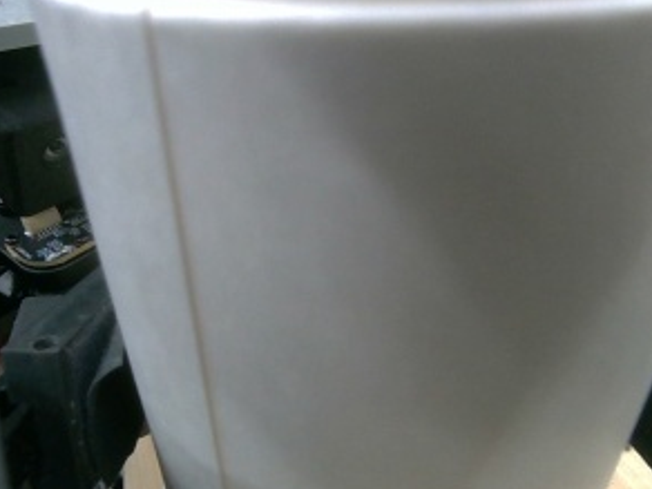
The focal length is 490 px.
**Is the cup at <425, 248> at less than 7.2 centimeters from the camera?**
Yep.

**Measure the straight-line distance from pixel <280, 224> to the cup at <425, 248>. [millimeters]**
14 millimeters.

